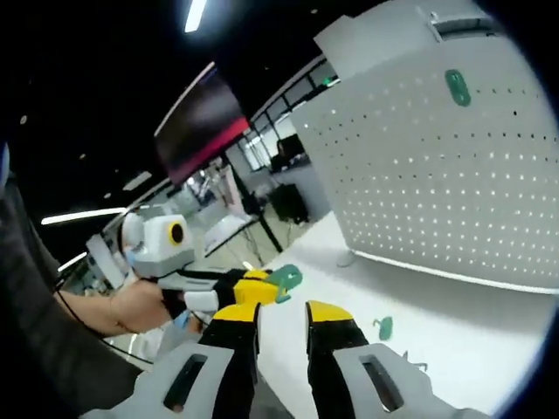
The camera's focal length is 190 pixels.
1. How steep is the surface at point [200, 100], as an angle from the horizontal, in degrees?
89
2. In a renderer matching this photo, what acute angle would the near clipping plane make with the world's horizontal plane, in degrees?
74
